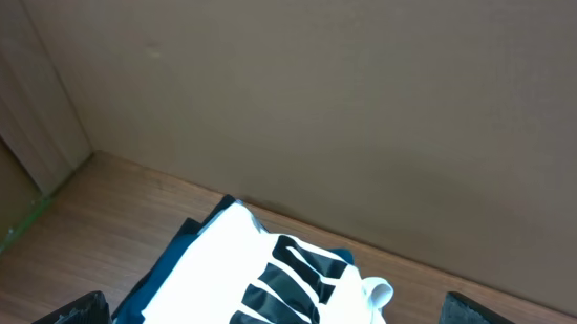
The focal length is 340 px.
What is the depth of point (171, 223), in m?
0.532
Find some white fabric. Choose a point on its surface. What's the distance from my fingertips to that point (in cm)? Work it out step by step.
Where the fingertips would meet: at (274, 309), depth ≈ 9.5 cm
White fabric: at (194, 304), depth ≈ 33.4 cm
Forward = object depth − fingertip depth = 33.4 − 9.5 = 23.9 cm
Right of the fingertips ≈ -8.1 cm
Down from the fingertips ≈ 8.0 cm
Total distance = √(forward² + right² + down²) = √(23.9² + (-8.1)² + 8.0²) = 26.5 cm
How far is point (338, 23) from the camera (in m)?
0.288
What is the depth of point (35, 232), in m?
0.509
